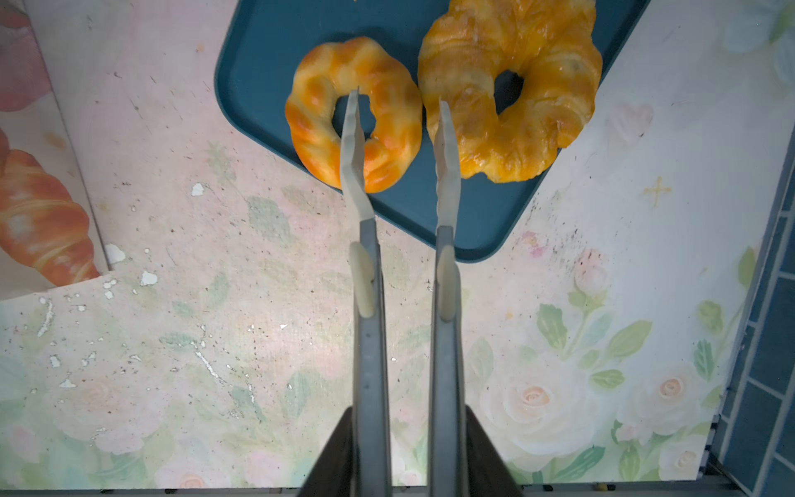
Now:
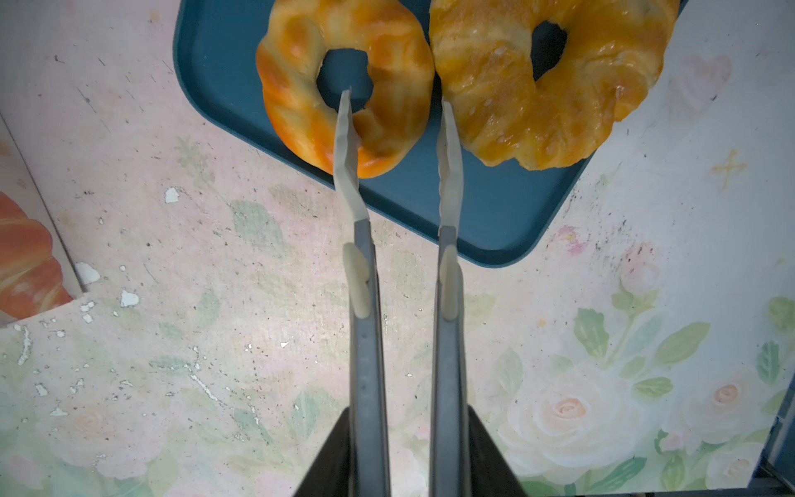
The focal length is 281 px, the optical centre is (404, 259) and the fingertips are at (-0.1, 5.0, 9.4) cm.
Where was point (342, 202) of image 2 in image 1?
[349, 202]
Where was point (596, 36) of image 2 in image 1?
[542, 83]
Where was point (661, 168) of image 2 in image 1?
[604, 188]
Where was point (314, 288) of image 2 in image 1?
[313, 276]
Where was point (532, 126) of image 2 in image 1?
[494, 147]
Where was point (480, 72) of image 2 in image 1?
[454, 105]
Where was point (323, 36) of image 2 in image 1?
[334, 87]
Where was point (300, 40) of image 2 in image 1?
[318, 93]
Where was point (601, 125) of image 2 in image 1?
[548, 149]
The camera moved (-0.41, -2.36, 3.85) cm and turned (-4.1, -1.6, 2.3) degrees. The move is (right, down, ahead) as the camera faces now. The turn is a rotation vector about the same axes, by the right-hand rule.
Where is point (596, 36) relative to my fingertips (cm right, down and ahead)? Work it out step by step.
Match in image 1: (542, 83)
Lens distortion: small
With the camera's turn undone = (542, 83) rotated by (4.1, 1.6, -2.3) degrees = (551, 45)
Shift in x = 551 − 596 = -45 px
Pixels from centre = 551 − 404 = 147 px
Depth = (focal length × move right − pixels from centre × move ahead) ÷ shift = (281 × (-0.41) − 147 × 3.85) ÷ (-45) = (-115.21 − 565.95) ÷ (-45) = -681.16 ÷ (-45) = 15.1 cm
Right of the camera ≈ 10.4 cm
Down from the camera ≈ -11.3 cm
Offset = (right, down, depth) − fingertips = (10.4, -11.3, 15.1) − (-0.1, 5.0, 9.4) = (10.5, -16.3, 5.7) cm
Would the fingertips close on that exact spot? no
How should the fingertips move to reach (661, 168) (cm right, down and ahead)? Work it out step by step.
Match in image 1: (604, 188)
Lens distortion: small
With the camera's turn undone = (604, 188) rotated by (4.1, 1.6, -2.3) degrees = (617, 156)
Shift in x = 617 − 661 = -44 px
Pixels from centre = 617 − 404 = 213 px
Depth = (focal length × move right − pixels from centre × move ahead) ÷ shift = (281 × (-0.41) − 213 × 3.85) ÷ (-44) = (-115.21 − 820.05) ÷ (-44) = -935.26 ÷ (-44) = 21.3 cm
Right of the camera ≈ 19.6 cm
Down from the camera ≈ -6.6 cm
Offset = (right, down, depth) − fingertips = (19.6, -6.6, 21.3) − (-0.1, 5.0, 9.4) = (19.7, -11.6, 11.9) cm
Would the fingertips close on that exact spot? no
